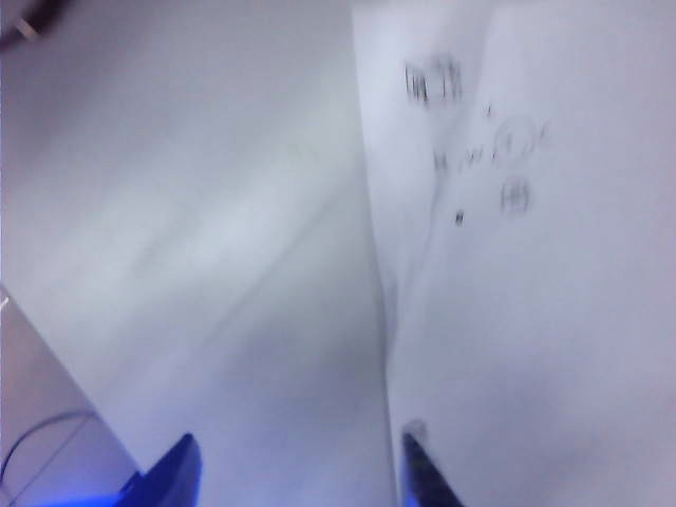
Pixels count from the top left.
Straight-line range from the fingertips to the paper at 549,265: 12.6 cm.
